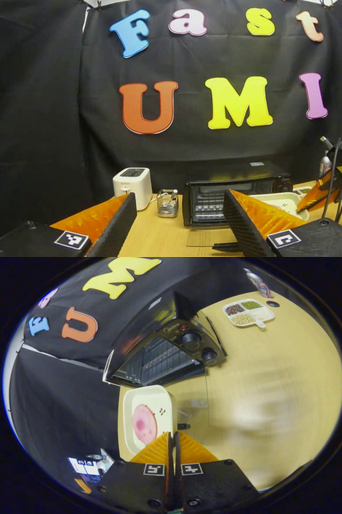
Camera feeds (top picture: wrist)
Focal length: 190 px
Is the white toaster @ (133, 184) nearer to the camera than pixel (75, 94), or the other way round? The nearer one is the white toaster @ (133, 184).
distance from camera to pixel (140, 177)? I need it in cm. Depth: 64.4 centimeters.
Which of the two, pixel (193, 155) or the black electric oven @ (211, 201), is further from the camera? The farther one is pixel (193, 155).
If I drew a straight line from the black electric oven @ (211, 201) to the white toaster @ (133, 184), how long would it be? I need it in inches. Looks like 11.2 inches.
